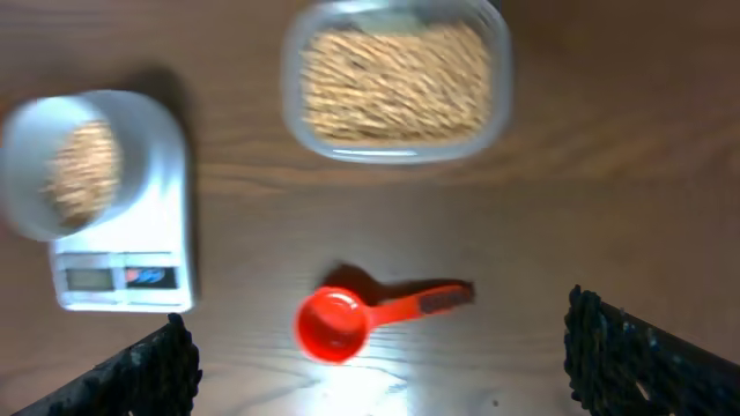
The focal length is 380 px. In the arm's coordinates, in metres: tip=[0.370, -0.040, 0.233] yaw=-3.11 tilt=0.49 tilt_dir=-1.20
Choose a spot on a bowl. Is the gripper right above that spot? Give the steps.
Bowl: pixel (489, 23)
Going straight down, the gripper lands at: (416, 254)
Gap right in the image ≈ 0.054 m
Gap up in the image ≈ 0.169 m
Image right, in the arm's axes = (cos(yaw), sin(yaw)) = (cos(-3.11), sin(-3.11)) = (-1.000, -0.032)
Image up, in the arm's axes = (-sin(yaw), cos(yaw)) = (0.032, -1.000)
Move = gap right * image right + gap up * image up = 0.054 * (-1.000, -0.032) + 0.169 * (0.032, -1.000) = (-0.049, -0.171) m
New position = tip + move = (0.370, -0.040) + (-0.049, -0.171) = (0.321, -0.211) m
Distance to move = sqrt((-0.049)^2 + (-0.171)^2) = 0.178 m
Lined up (within 0.02 m)? 0.178 >= 0.02, so no
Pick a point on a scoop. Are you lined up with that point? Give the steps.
Scoop: pixel (338, 321)
Going straight down, the gripper lands at: (416, 254)
Gap right in the image ≈ -0.069 m
Gap up in the image ≈ -0.059 m
Image right, in the arm's axes = (cos(yaw), sin(yaw)) = (cos(-3.11), sin(-3.11)) = (-1.000, -0.032)
Image up, in the arm's axes = (-sin(yaw), cos(yaw)) = (0.032, -1.000)
Move = gap right * image right + gap up * image up = -0.069 * (-1.000, -0.032) + (-0.059) * (0.032, -1.000) = (0.067, 0.061) m
New position = tip + move = (0.370, -0.040) + (0.067, 0.061) = (0.437, 0.021) m
Distance to move = sqrt(0.067^2 + 0.061^2) = 0.091 m
Lined up (within 0.02 m)? 0.091 >= 0.02, so no
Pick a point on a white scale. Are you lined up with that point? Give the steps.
White scale: pixel (121, 265)
Going straight down, the gripper lands at: (416, 254)
Gap right in the image ≈ -0.294 m
Gap up in the image ≈ -0.015 m
Image right, in the arm's axes = (cos(yaw), sin(yaw)) = (cos(-3.11), sin(-3.11)) = (-1.000, -0.032)
Image up, in the arm's axes = (-sin(yaw), cos(yaw)) = (0.032, -1.000)
Move = gap right * image right + gap up * image up = -0.294 * (-1.000, -0.032) + (-0.015) * (0.032, -1.000) = (0.294, 0.024) m
New position = tip + move = (0.370, -0.040) + (0.294, 0.024) = (0.664, -0.016) m
Distance to move = sqrt(0.294^2 + 0.024^2) = 0.295 m
Lined up (within 0.02 m)? 0.295 >= 0.02, so no
